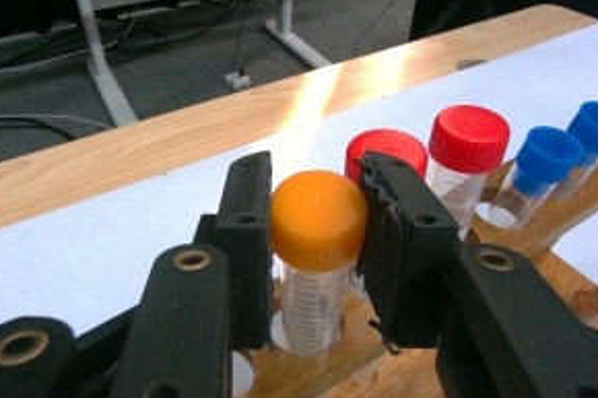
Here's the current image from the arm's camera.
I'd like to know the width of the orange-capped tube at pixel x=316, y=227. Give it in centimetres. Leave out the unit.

1.5

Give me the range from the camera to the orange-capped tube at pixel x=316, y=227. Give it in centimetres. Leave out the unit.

8.5

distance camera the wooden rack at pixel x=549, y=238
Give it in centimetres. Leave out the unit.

16.2

